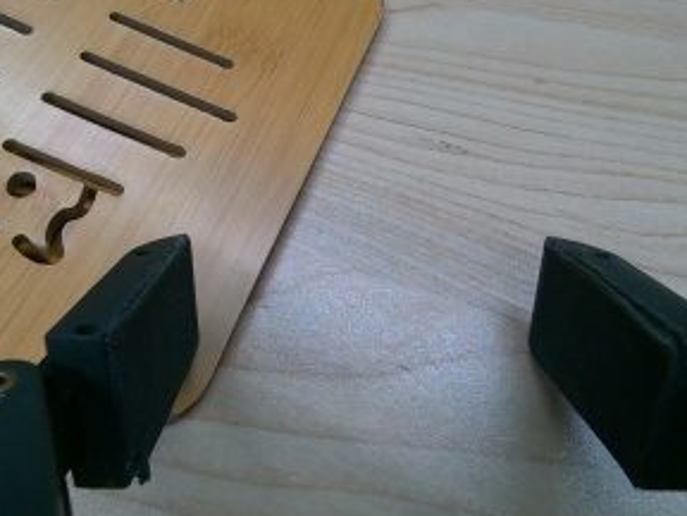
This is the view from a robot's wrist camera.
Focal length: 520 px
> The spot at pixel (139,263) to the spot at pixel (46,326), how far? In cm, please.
about 2.6 cm
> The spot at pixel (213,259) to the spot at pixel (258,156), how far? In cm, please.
about 3.3 cm
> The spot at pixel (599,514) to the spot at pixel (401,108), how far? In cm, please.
about 10.1 cm
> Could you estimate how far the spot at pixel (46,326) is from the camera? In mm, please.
about 90 mm
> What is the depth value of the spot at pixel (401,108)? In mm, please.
about 139 mm
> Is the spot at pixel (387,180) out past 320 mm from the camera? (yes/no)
no
